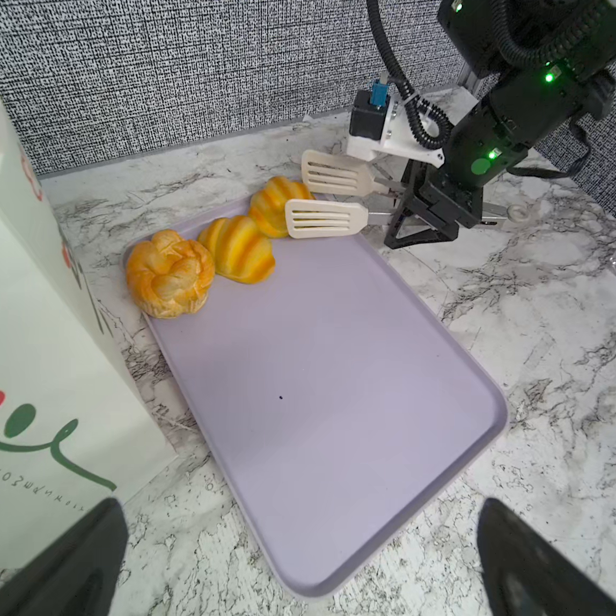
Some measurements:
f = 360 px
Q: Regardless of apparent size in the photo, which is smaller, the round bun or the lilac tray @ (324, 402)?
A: the round bun
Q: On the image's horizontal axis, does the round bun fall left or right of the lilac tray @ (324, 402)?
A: left
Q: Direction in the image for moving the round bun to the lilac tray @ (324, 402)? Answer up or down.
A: down
